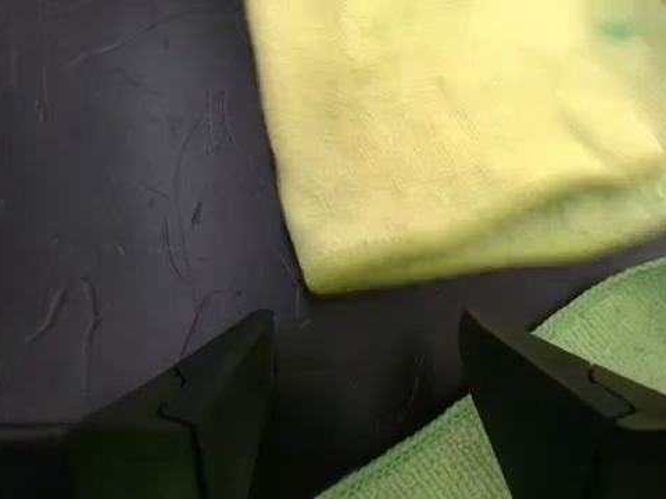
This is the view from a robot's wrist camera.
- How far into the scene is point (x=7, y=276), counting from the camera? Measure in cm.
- 11.5 cm
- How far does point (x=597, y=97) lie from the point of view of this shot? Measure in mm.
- 147 mm
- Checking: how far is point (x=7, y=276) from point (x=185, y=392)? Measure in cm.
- 8.1 cm
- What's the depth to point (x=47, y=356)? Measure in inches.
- 4.3 in
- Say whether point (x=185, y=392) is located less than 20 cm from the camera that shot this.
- Yes
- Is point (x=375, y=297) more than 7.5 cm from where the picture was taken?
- Yes
